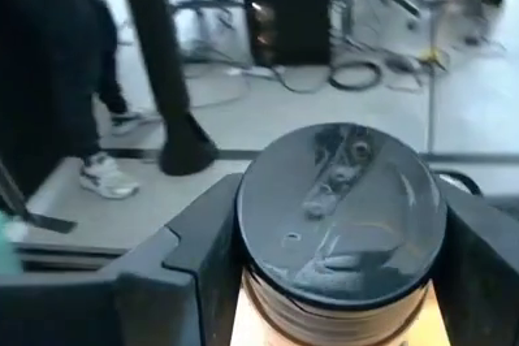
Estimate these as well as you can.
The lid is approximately 4.1 centimeters in width.
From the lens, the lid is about 8.5 centimeters away.
